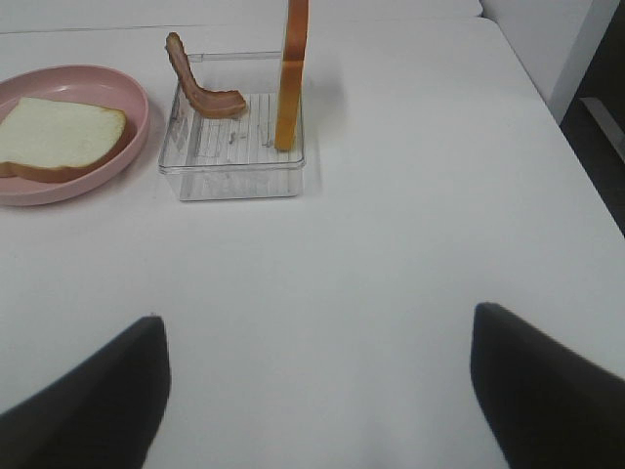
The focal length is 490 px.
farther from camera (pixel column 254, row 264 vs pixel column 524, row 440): pixel column 254, row 264
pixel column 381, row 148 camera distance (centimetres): 52.0
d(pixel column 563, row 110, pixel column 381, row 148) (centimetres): 24.4
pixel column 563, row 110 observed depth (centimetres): 59.0
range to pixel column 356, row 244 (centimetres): 43.6
